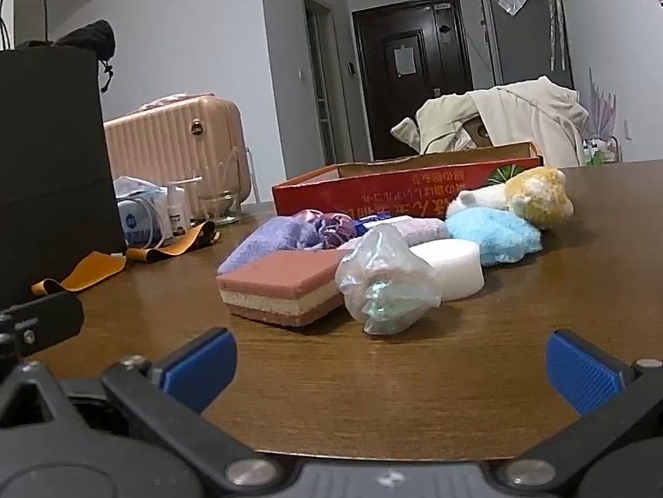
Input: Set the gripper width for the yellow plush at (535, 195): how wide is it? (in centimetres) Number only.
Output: 5.3
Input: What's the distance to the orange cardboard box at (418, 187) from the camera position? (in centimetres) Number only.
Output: 53.4
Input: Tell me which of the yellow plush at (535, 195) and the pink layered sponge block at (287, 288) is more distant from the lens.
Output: yellow plush
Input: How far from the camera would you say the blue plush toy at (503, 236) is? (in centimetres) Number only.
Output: 38.4
